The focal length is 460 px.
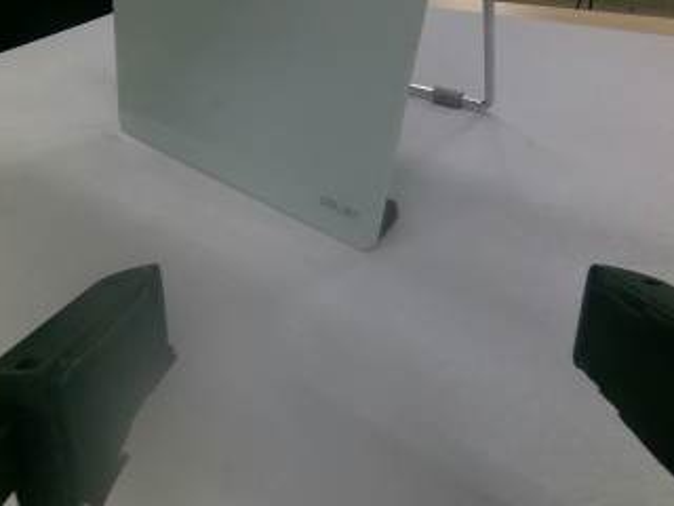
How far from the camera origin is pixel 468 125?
26.6cm

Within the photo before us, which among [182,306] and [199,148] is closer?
[182,306]

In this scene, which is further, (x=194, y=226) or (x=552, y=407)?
(x=194, y=226)

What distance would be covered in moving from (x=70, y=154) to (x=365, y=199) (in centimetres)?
21.0

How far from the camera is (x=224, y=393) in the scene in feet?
0.508

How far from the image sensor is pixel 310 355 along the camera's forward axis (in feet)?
0.533

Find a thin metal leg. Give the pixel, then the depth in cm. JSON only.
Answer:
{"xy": [489, 64], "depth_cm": 24.7}

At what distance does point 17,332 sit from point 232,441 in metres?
0.109

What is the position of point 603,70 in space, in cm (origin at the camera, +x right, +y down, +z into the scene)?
(17.5, -12.0, 30.3)

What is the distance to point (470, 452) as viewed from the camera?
0.437ft

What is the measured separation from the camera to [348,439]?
14.0 cm

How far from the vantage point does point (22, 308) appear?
19.3cm

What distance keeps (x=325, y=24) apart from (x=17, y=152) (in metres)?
0.239

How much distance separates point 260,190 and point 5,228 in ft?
0.451

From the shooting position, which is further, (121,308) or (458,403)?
(458,403)

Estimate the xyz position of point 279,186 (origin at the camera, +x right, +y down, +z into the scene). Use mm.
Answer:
(-28, -32, 220)

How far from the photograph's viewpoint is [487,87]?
26.0 centimetres

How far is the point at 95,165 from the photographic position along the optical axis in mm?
274
